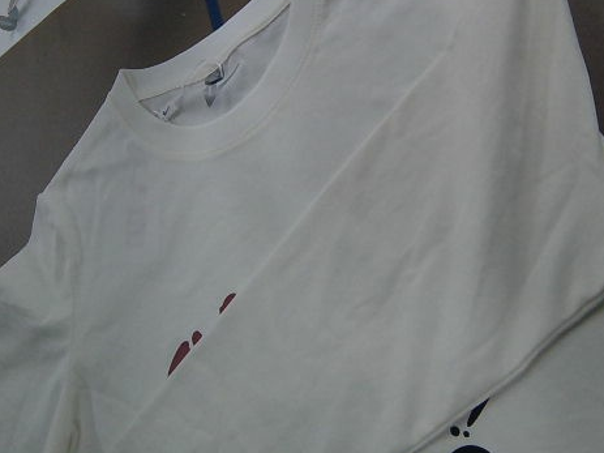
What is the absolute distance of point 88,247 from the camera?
0.49 metres

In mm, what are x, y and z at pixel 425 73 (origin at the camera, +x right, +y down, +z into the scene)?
(71, -88, 340)

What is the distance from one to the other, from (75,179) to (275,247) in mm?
212

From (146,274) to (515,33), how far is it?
0.30 metres

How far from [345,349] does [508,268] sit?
0.11 metres

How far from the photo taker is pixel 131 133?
1.547 feet

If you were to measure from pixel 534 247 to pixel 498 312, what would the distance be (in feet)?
0.12

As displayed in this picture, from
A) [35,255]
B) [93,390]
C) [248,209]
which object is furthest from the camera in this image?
[35,255]

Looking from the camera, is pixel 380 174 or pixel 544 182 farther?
pixel 380 174

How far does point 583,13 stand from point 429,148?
0.10 metres

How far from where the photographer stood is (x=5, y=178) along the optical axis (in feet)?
1.84

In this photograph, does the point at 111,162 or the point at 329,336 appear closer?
the point at 329,336

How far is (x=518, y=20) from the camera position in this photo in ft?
1.02

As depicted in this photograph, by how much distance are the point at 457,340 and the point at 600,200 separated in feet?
0.33

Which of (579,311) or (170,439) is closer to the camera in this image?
(579,311)

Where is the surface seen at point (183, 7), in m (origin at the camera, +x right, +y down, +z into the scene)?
(-0.090, -0.165, 0.451)

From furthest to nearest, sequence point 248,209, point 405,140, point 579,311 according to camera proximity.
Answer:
point 248,209, point 405,140, point 579,311

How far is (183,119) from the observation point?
0.44m

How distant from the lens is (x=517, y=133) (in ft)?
1.01

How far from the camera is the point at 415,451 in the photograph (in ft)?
1.07

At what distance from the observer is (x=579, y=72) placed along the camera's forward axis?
0.29 meters

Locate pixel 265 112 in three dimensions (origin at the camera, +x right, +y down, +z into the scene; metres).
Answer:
(-0.024, -0.076, 0.402)

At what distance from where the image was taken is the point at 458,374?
0.32 metres
